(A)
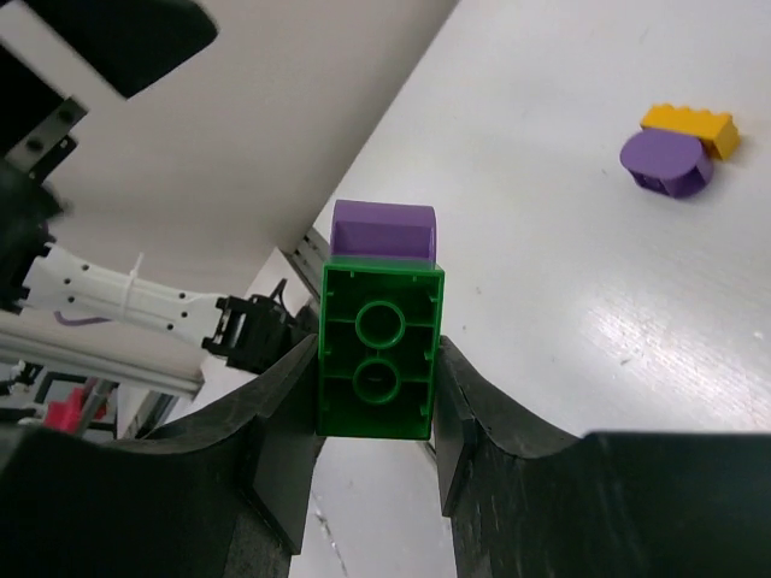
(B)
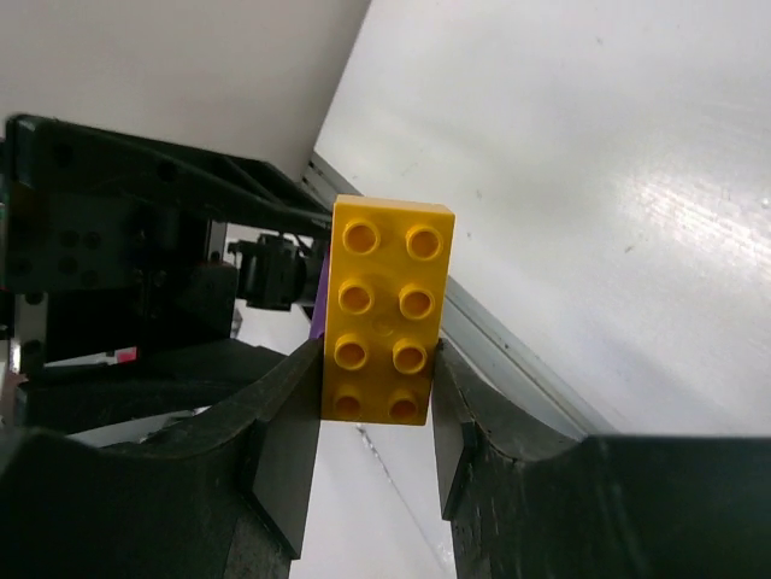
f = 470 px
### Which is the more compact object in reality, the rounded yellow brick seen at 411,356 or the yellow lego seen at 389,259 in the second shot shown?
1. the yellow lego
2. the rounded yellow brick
2

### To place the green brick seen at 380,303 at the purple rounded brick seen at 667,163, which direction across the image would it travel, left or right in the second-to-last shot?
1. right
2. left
1

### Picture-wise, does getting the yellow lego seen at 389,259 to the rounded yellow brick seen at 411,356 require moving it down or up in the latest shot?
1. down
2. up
1

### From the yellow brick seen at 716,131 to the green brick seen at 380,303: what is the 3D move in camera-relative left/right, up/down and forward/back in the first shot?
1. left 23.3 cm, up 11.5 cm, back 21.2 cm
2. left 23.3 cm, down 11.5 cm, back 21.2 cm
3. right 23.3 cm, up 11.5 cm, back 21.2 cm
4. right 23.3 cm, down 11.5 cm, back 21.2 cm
2

